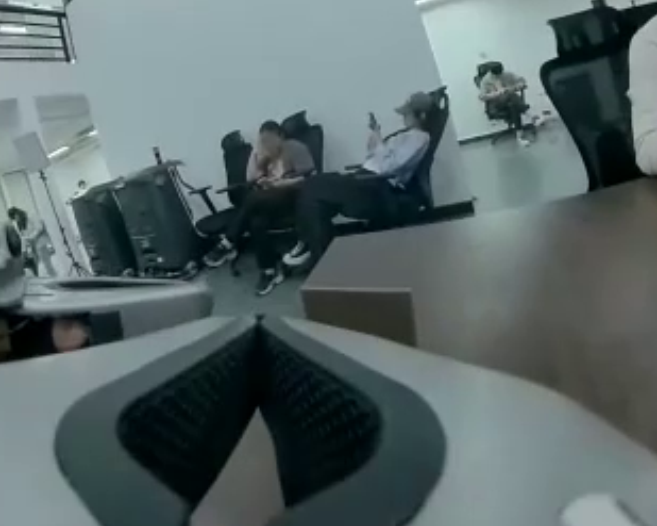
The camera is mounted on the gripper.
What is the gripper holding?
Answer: Nothing that can be seen
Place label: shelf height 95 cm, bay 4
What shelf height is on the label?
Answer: The label gives a shelf height of 95 cm.
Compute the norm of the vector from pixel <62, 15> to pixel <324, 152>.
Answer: It's about 4.14m.
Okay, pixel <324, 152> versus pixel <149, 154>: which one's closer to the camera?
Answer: Pixel <324, 152> is nearer.
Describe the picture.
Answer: A tilted view past a gripper and a brown tabletop shows a pale-walled room with people sitting in black office chairs and large black cases standing nearby.
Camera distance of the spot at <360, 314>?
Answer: Close to 0.23m.
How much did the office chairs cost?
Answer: Can't tell from a photo
